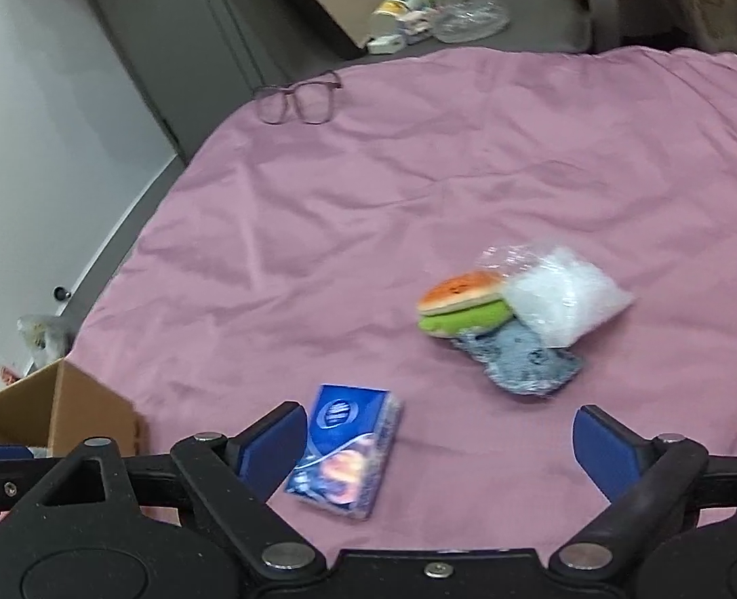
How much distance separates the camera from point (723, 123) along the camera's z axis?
325 millimetres

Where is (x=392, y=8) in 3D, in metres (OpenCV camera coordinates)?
(0.026, -0.473, 0.730)

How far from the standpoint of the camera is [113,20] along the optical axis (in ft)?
4.179

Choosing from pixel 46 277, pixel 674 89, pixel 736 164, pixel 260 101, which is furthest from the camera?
pixel 46 277

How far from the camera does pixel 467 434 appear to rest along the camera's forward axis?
269 mm

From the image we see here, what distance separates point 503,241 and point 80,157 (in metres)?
1.456

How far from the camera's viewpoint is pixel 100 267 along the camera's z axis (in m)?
1.425

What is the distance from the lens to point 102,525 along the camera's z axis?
60 millimetres

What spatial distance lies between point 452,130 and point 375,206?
11.1 centimetres

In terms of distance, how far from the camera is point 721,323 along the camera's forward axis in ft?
0.790

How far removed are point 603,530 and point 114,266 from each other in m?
1.648

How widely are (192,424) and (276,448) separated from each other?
0.912 ft

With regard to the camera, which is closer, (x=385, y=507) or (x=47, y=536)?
(x=47, y=536)

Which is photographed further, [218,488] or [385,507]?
[385,507]

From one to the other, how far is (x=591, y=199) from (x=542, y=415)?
6.89 inches

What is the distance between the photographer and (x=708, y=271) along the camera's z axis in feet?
0.868

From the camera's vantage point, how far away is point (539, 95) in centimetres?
42.9

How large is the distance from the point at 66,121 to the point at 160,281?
1178mm

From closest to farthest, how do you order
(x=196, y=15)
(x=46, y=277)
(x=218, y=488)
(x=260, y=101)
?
(x=218, y=488) < (x=260, y=101) < (x=196, y=15) < (x=46, y=277)

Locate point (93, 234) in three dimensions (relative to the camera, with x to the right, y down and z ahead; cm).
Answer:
(-87.4, -19.5, 141.9)

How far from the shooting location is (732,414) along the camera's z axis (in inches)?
8.07

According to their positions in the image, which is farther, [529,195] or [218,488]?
[529,195]

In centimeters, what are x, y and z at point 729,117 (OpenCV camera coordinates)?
(30.0, -15.5, 32.8)
